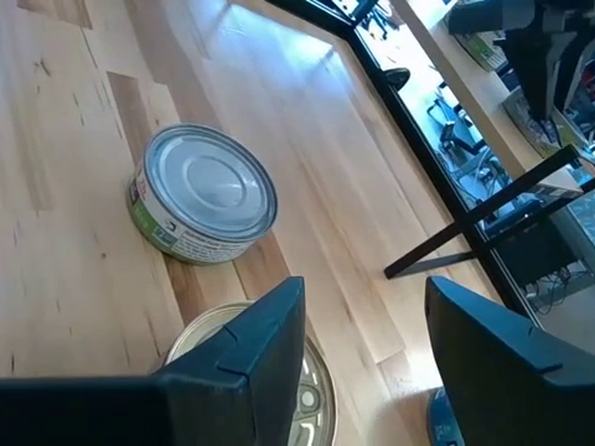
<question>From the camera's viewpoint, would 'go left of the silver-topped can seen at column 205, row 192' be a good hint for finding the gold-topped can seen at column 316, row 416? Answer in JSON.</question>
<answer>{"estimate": "no"}</answer>
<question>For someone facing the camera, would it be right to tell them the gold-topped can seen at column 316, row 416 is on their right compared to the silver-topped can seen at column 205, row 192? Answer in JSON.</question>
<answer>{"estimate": "no"}</answer>
